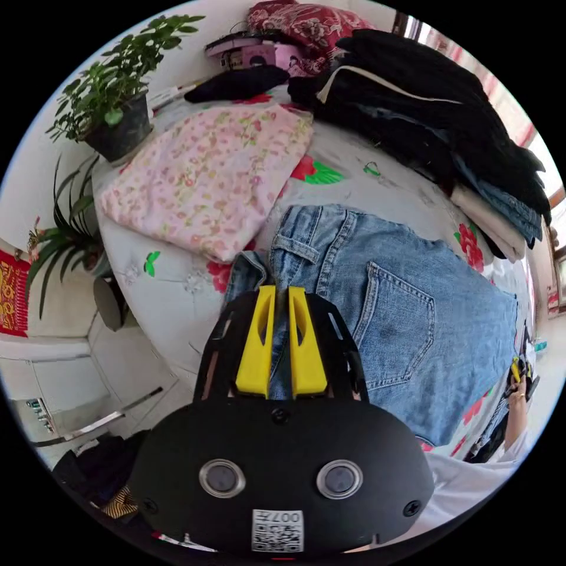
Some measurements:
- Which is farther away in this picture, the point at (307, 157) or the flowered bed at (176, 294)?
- The point at (307, 157).
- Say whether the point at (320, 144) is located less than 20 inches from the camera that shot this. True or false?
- True.
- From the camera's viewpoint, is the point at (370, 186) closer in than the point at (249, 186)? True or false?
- False.
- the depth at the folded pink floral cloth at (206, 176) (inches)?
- 8.8 inches.
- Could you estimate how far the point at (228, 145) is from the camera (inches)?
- 8.9 inches.
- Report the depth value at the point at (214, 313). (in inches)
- 7.8 inches.
